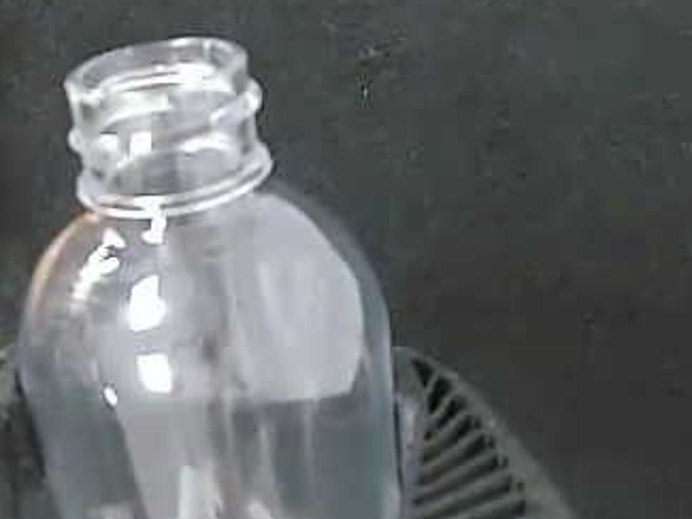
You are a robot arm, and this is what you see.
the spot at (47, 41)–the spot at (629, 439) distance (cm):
17.8
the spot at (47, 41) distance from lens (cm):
25.3
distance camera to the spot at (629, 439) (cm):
23.7
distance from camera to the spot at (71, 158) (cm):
24.5
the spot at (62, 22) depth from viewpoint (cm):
25.5
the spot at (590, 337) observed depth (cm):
24.3
